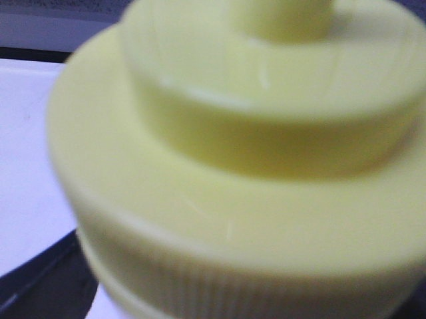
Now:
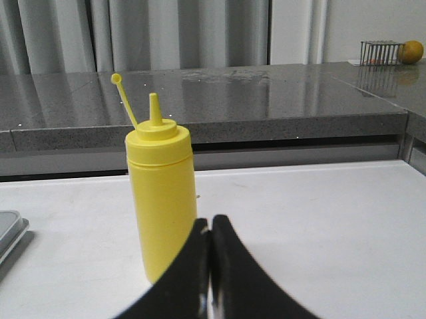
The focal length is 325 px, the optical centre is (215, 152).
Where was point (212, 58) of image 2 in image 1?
out of view
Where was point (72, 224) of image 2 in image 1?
[19, 177]
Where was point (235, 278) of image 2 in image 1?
on the gripper
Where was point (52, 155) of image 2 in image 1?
[2, 19]
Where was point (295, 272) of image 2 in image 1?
out of view
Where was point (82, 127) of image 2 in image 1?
out of view
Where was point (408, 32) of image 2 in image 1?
out of view
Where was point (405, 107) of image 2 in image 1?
out of view
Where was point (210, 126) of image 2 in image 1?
out of view
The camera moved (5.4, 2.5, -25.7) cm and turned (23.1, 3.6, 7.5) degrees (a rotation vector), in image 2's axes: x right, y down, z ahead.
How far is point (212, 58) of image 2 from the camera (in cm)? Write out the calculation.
Same point in image 1: out of view, so can't triangulate
Estimated depth ≈ 120.4 cm
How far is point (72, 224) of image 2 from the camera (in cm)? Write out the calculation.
Same point in image 1: (19, 177)
Lens distortion: small
Without the rotation = (19, 177) rotated by (-23.1, -3.6, -7.5) degrees = (-26, 360)
Shift in y = 360 - 224 = 136 px
Pixels from centre = 360 - 152 = 208 px
Depth = (focal length · move down - pixels from centre · move ahead) / shift = (325 · 2.5 - 208 · (-25.7)) / 136 = (812.5 - (-5345.6)) / 136 = 6158.1 / 136 = 45.3 cm
